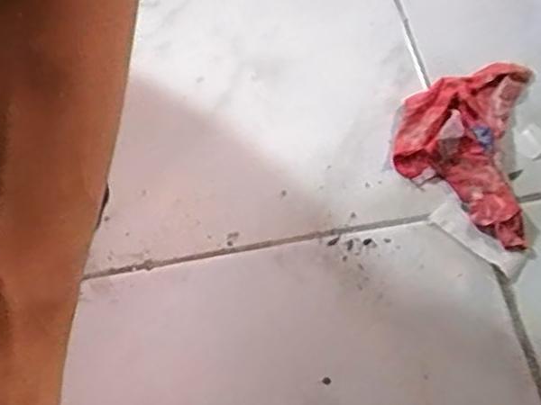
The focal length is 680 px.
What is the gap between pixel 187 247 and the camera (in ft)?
1.42

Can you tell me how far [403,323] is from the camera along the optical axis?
1.371 ft

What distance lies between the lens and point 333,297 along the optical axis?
424mm

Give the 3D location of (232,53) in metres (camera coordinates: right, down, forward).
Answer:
(-0.028, -0.109, 0.498)

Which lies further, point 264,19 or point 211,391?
point 264,19

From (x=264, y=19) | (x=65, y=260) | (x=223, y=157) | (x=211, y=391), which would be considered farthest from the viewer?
(x=264, y=19)

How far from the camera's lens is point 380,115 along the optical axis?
1.589 ft

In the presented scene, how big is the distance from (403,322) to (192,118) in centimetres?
19.5

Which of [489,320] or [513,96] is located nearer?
[489,320]

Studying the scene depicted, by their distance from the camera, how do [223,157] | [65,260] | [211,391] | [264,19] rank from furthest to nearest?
[264,19] → [223,157] → [211,391] → [65,260]

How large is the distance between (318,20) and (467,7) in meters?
0.36

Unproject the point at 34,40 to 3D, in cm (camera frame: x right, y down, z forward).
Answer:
(-9.9, -6.8, 28.2)

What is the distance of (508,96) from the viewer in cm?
49.3

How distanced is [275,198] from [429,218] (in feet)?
0.33

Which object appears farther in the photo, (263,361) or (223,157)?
(223,157)

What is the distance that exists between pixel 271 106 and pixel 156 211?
0.380ft

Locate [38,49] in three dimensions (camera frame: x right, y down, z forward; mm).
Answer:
(-98, -65, 283)

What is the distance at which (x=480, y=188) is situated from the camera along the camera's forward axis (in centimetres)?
45.7

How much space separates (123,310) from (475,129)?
26.7cm

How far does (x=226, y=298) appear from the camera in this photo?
0.42 m

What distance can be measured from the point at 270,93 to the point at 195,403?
0.22 meters

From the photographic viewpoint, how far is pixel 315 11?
52.8 cm

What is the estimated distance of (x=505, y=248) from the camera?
0.45 meters
